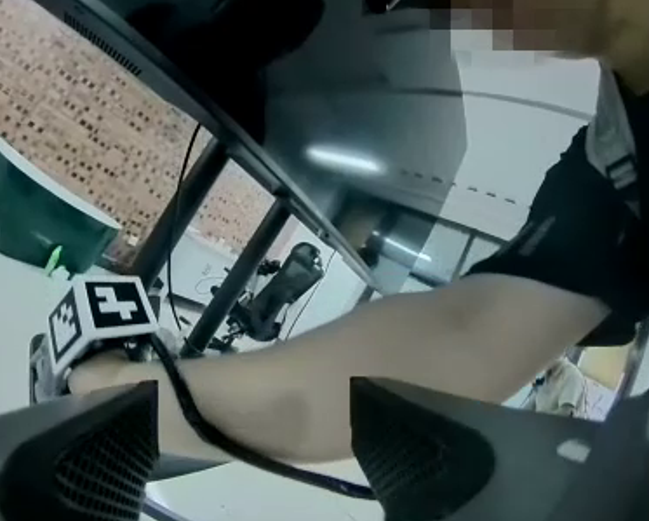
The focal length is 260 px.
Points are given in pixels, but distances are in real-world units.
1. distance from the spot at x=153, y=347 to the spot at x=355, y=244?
Close to 18.2 inches.
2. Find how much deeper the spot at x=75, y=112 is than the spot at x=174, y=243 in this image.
38.4 inches.
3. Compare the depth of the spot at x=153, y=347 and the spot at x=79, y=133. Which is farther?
The spot at x=79, y=133 is the farther one.
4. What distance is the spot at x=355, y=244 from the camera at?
It's about 22.9 inches away.
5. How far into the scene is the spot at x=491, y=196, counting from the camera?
Estimated at 122.1 inches.
